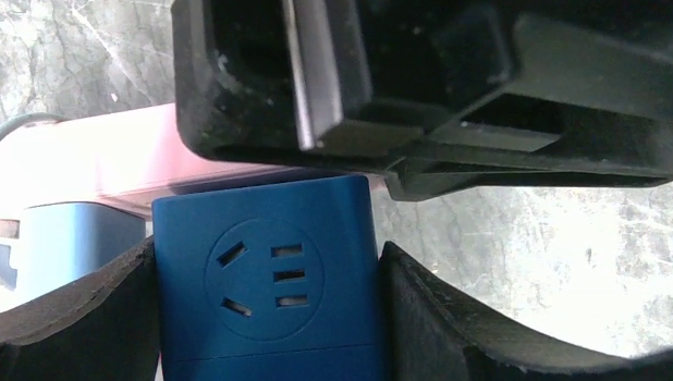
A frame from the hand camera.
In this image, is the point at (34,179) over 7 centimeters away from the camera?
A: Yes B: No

A: Yes

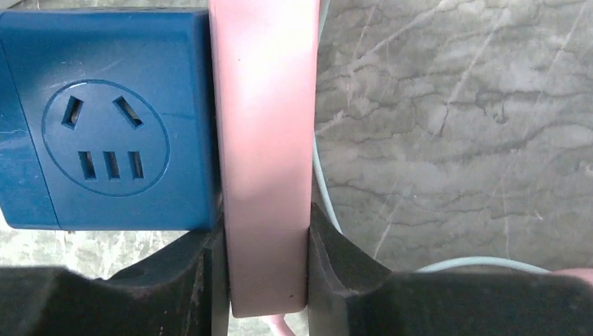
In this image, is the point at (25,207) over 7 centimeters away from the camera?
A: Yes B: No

A: Yes

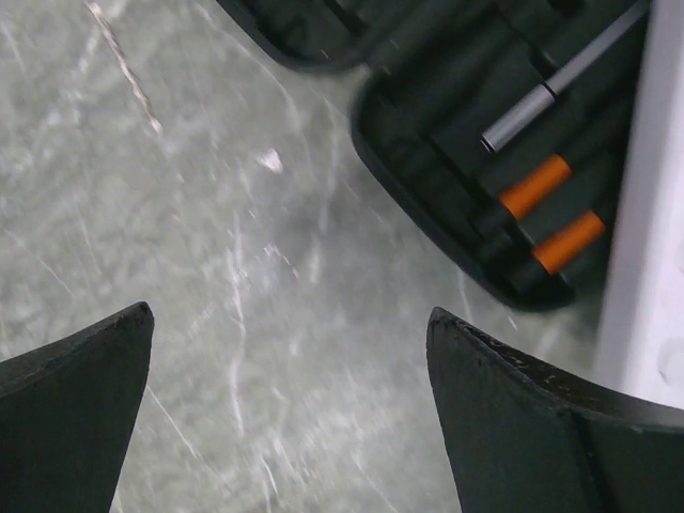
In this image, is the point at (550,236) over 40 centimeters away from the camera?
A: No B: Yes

A: No

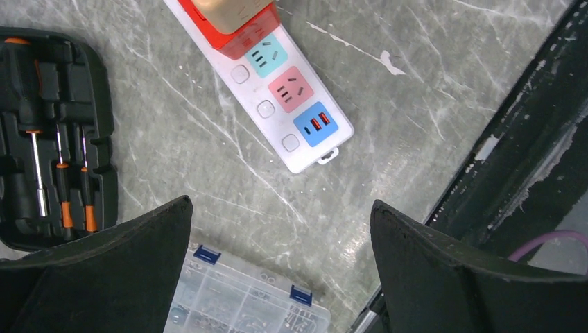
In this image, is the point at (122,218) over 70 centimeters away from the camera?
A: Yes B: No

B: No

